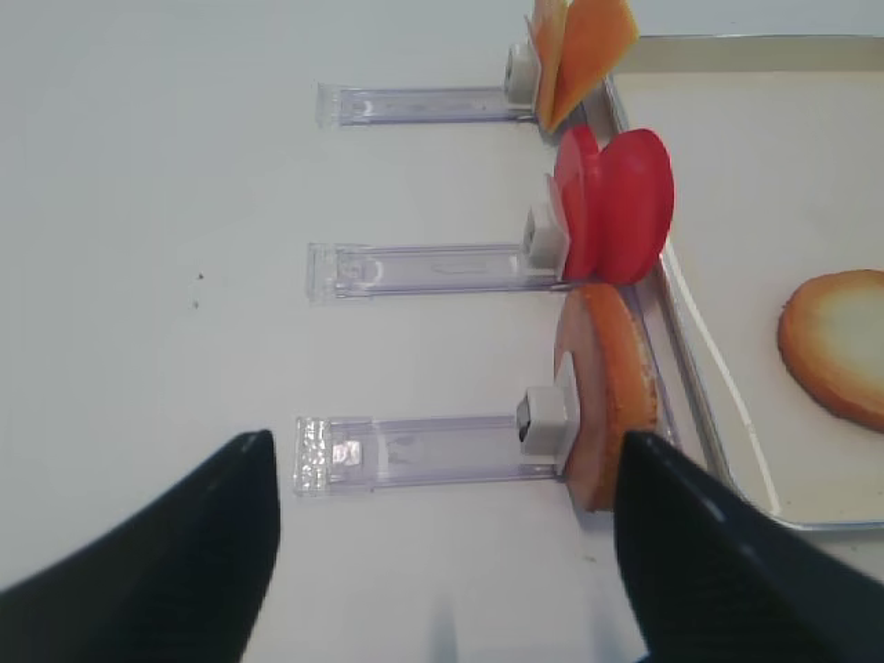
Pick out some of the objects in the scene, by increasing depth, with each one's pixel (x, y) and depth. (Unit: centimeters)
- clear plastic rail: [333, 456], 33.0 cm
- red toy tomato slice: [637, 178], 34.1 cm
- red toy tomato slice: [578, 173], 34.8 cm
- clear plastic rail: [334, 271], 39.7 cm
- orange toy cheese slice: [547, 22], 43.0 cm
- white tray: [779, 176], 45.0 cm
- clear plastic rail: [337, 105], 48.6 cm

